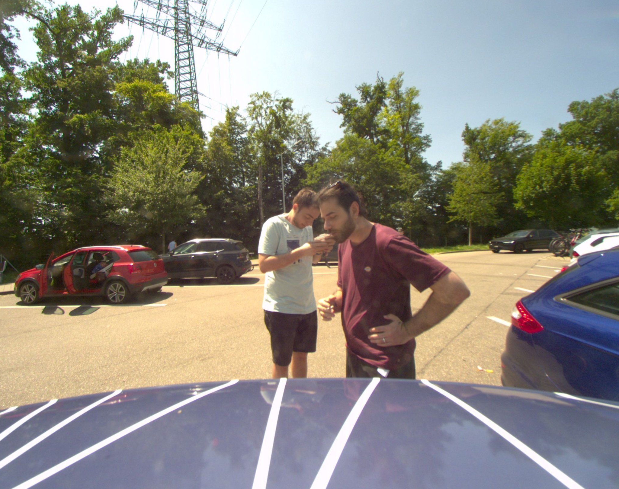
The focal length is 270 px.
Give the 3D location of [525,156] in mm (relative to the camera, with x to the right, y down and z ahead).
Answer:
(29205, -12032, 40305)

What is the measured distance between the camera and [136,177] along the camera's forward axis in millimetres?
15386

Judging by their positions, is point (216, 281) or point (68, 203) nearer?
point (216, 281)

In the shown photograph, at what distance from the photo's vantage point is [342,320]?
1.31m

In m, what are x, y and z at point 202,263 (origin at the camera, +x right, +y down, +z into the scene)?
(-3.73, 0.67, 9.20)

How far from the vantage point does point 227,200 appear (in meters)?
22.0

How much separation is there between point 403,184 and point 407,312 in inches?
1164

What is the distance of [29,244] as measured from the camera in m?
17.3

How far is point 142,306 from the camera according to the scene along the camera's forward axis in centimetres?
682

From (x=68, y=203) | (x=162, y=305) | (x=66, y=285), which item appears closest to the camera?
(x=66, y=285)

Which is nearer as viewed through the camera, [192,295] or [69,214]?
[192,295]

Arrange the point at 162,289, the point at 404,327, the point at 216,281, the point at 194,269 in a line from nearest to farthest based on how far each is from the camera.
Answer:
the point at 404,327 < the point at 162,289 < the point at 194,269 < the point at 216,281

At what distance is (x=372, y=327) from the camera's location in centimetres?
120

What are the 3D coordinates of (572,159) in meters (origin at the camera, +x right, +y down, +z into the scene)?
(22.97, -7.49, 26.45)

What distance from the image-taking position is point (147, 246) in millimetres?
20880

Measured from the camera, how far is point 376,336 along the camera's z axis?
120 centimetres

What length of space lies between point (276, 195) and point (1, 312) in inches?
944

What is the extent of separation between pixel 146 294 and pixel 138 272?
1.92 feet

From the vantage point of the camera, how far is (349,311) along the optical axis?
119 cm

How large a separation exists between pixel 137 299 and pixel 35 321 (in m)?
2.33

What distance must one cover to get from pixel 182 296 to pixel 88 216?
17924mm

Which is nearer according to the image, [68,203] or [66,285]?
[66,285]

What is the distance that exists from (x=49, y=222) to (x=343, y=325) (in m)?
24.7
